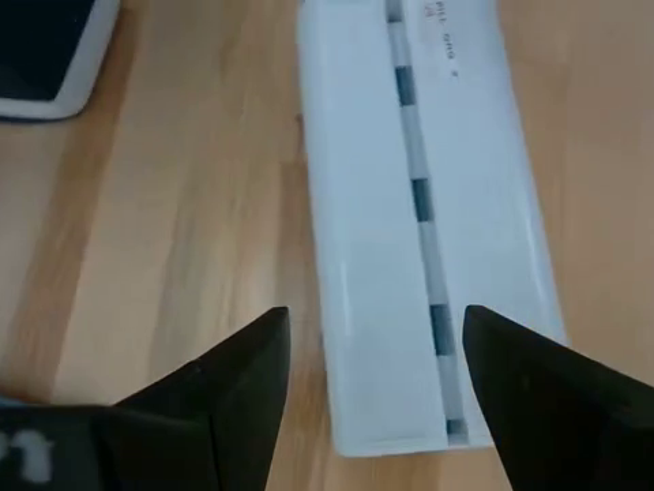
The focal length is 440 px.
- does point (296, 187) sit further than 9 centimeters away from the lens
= Yes
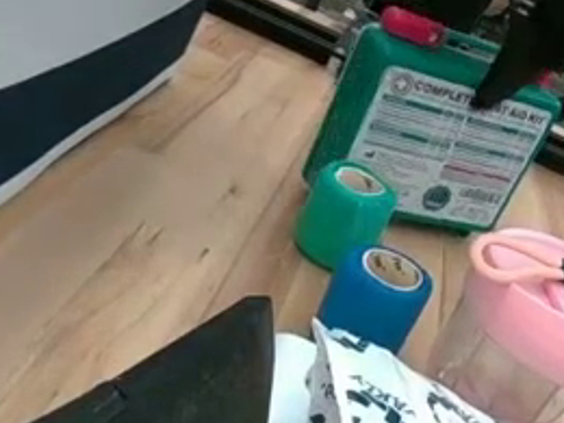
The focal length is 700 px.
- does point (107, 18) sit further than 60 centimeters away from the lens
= No
